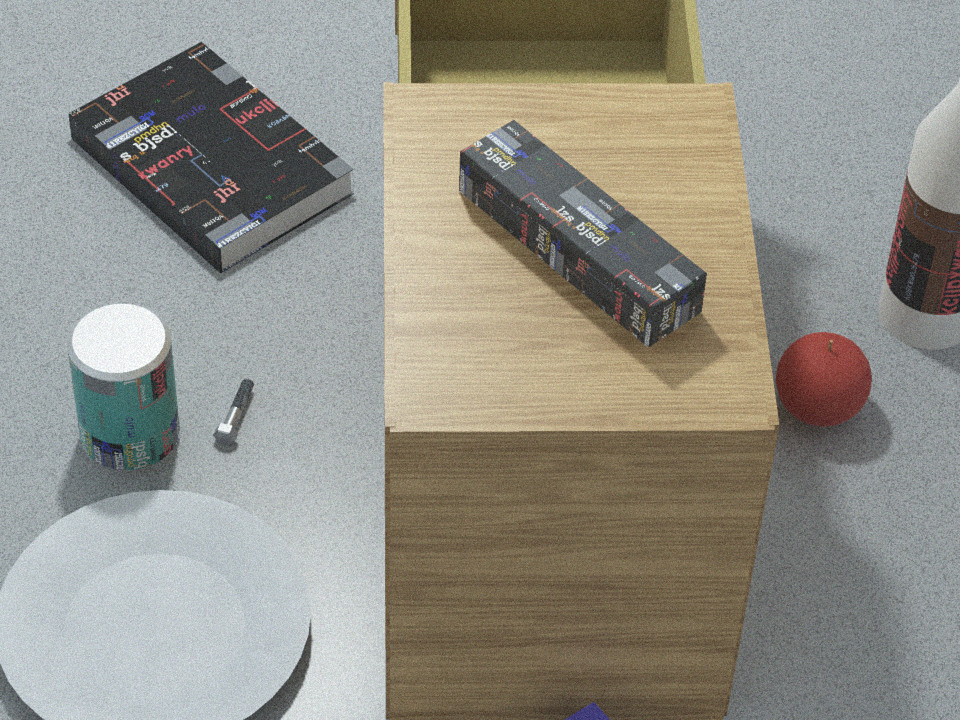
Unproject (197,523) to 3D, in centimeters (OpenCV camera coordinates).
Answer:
(-20.4, 11.8, 182.3)

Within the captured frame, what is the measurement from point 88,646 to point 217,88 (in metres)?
0.548

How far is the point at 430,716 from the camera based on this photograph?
1.726 m

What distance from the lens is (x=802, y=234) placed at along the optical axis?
2.049 meters

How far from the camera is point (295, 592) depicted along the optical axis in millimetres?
1781

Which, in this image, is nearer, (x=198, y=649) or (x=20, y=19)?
(x=198, y=649)

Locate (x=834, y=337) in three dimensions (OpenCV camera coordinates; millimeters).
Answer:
(265, -17, 1890)

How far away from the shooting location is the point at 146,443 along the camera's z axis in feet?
6.058

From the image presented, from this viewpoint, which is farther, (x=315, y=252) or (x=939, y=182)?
(x=315, y=252)

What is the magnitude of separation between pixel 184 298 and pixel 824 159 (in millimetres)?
547

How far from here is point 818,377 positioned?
1.869 m

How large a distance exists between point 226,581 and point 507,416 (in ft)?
1.233

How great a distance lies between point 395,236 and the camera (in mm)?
1601

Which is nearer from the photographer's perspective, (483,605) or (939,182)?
(483,605)

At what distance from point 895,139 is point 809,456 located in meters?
0.360

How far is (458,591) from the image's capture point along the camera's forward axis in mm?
1618

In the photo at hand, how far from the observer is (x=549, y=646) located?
1667 mm

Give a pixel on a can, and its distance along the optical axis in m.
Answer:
[124, 386], 1.793 m

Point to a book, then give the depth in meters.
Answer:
(211,156), 2.049 meters
